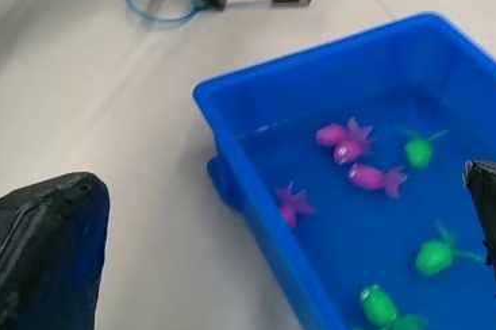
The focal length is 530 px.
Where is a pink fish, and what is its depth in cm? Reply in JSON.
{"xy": [368, 177], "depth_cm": 34.4}
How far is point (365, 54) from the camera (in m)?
0.370
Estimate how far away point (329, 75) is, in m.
0.369
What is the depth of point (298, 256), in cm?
25.0
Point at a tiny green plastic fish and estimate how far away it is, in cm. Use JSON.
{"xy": [437, 254], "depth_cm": 30.2}
